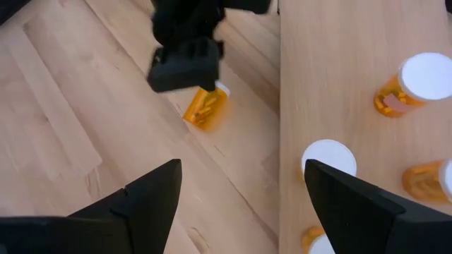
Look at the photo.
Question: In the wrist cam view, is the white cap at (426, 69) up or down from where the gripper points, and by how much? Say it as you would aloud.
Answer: Up by thirty-four millimetres

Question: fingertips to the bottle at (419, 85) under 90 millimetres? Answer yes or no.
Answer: No

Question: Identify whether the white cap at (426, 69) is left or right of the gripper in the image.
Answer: Right

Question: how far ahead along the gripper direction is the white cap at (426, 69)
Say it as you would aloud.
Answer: One hundred twelve millimetres

